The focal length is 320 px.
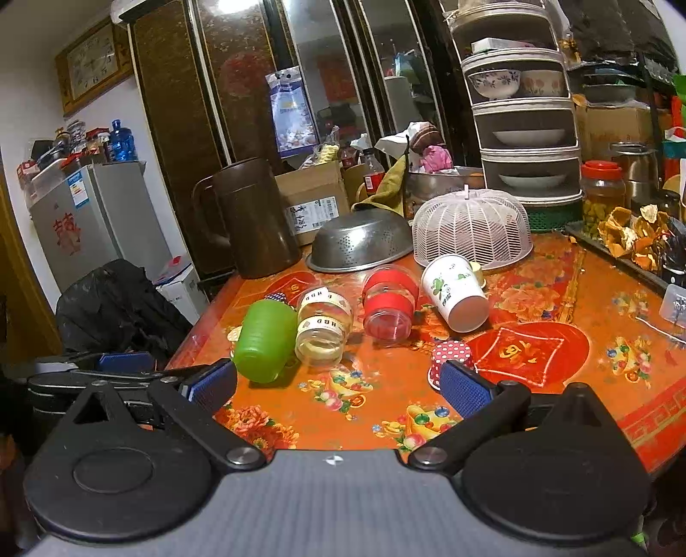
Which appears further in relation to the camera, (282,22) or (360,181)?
(282,22)

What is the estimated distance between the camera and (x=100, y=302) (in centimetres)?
91.2

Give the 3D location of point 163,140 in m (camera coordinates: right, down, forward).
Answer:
(-0.712, -0.589, 1.074)

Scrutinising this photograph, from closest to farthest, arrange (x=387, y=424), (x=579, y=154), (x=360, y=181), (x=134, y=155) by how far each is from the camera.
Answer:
(x=387, y=424), (x=579, y=154), (x=360, y=181), (x=134, y=155)

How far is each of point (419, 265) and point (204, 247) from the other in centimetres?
102.6

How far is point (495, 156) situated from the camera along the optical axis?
535 millimetres

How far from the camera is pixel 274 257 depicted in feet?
2.195

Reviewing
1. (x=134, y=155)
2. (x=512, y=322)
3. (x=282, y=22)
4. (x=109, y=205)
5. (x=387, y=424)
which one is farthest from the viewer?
(x=134, y=155)

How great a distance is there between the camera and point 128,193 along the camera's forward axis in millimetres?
1349

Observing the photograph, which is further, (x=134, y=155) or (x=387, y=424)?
(x=134, y=155)

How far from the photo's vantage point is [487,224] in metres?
0.420

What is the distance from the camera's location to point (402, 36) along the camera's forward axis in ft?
3.151

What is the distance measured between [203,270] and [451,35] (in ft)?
4.092

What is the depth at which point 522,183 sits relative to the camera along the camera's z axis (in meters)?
0.541

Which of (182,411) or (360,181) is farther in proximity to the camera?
(360,181)

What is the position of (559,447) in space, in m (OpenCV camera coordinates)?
(0.047, 0.034, 0.048)

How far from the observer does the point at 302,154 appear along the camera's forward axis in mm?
1077

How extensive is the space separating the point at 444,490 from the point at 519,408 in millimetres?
42

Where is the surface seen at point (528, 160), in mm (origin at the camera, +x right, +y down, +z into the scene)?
(351, -228, 478)

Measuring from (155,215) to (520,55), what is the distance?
1.891 metres

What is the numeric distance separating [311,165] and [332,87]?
0.536 m

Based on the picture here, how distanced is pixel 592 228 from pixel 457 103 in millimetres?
918

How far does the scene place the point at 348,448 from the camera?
240 millimetres
